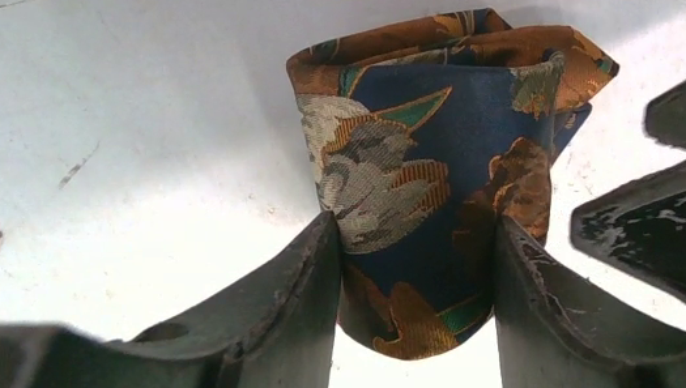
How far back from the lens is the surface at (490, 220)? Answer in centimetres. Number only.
12.5
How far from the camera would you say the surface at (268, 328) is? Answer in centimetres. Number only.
8.2
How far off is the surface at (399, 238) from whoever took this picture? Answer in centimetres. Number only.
12.5
